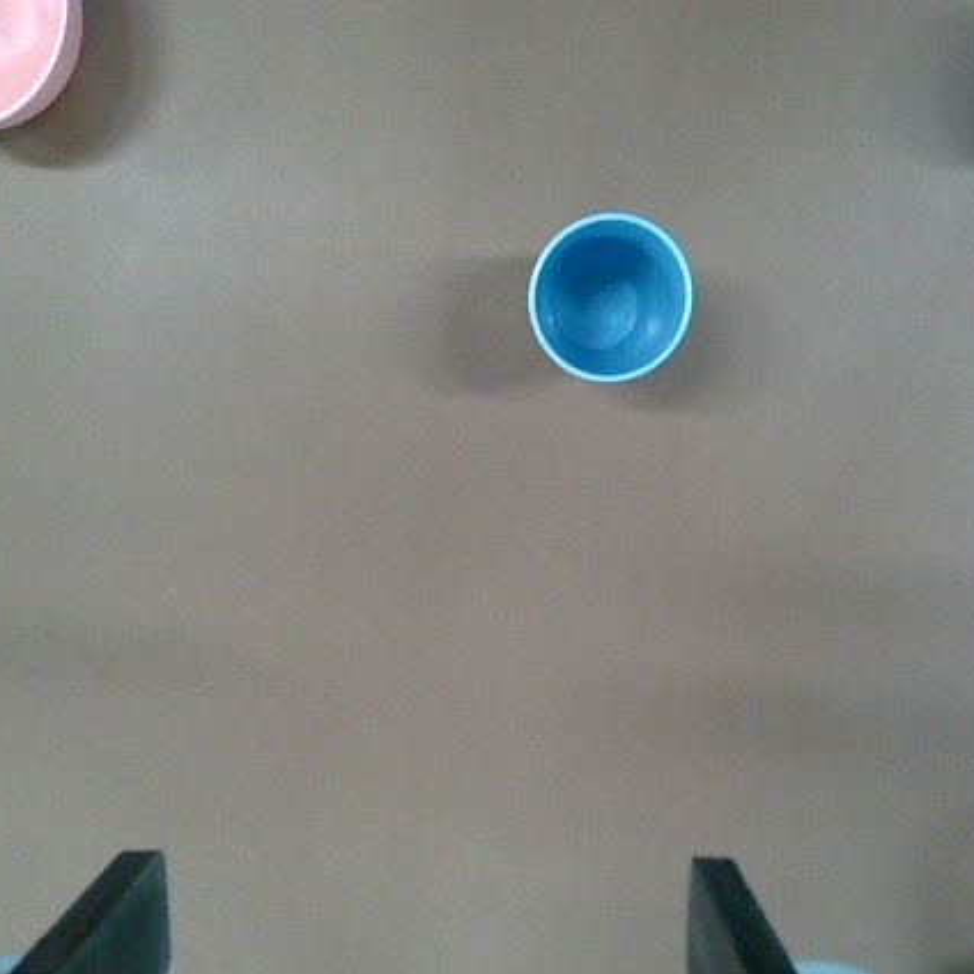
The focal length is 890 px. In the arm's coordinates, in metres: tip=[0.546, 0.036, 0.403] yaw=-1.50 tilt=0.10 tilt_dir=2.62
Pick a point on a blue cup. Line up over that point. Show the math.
Blue cup: at (609, 281)
Spot straight below the gripper: (509, 519)
Gap right in the image ≈ 0.060 m
Gap up in the image ≈ 0.143 m
Image right, in the arm's axes = (cos(yaw), sin(yaw)) = (cos(-1.50), sin(-1.50)) = (0.071, -0.997)
Image up, in the arm's axes = (-sin(yaw), cos(yaw)) = (0.997, 0.071)
Move = gap right × image right + gap up × image up = 0.060 × (0.071, -0.997) + 0.143 × (0.997, 0.071) = (0.147, -0.050) m
New position = tip + move = (0.546, 0.036) + (0.147, -0.050) = (0.693, -0.014) m
Length of the move = √(0.147² + (-0.050)²) = 0.155 m
Lined up already (within 0.02 m)? 0.155 ≥ 0.02, so no
